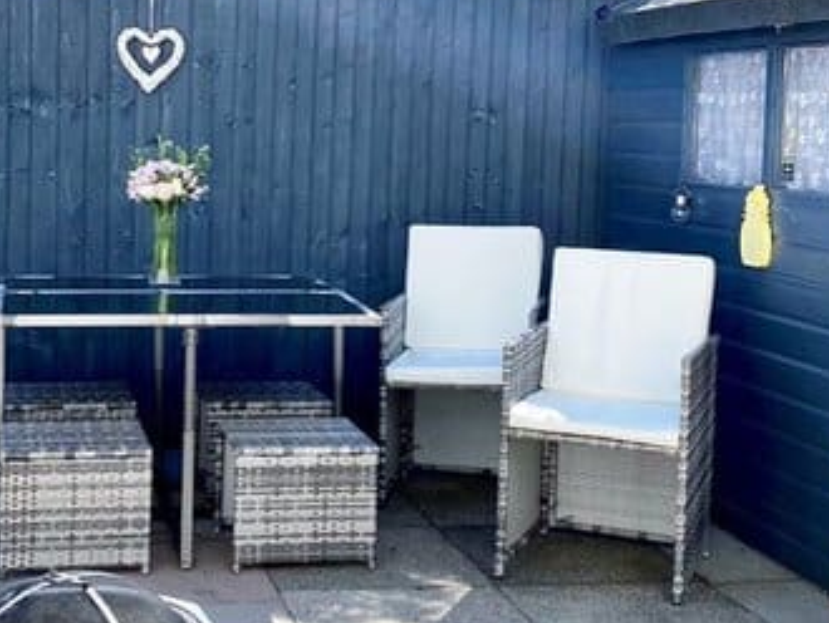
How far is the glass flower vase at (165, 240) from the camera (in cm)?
528.5
